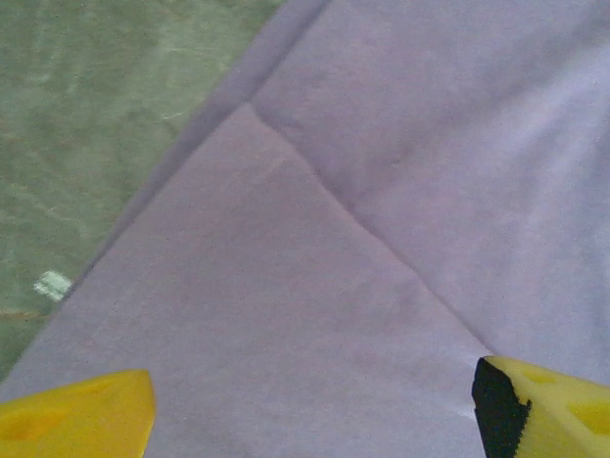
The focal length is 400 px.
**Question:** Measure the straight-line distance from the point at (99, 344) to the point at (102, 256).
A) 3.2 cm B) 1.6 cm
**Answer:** A

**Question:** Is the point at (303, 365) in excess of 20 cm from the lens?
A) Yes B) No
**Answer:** B

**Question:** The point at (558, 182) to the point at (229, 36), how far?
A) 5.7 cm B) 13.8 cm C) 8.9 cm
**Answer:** B

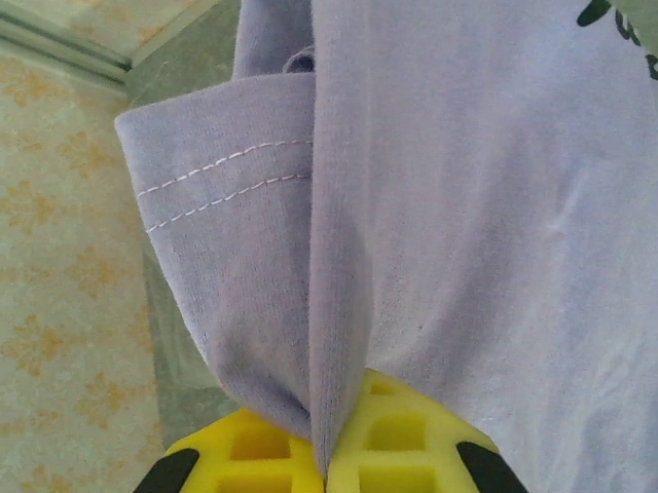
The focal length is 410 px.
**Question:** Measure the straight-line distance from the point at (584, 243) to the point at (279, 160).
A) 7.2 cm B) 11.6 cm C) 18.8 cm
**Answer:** C

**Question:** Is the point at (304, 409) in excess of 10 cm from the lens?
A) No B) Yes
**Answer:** A

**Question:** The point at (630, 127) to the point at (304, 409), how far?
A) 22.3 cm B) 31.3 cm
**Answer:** A

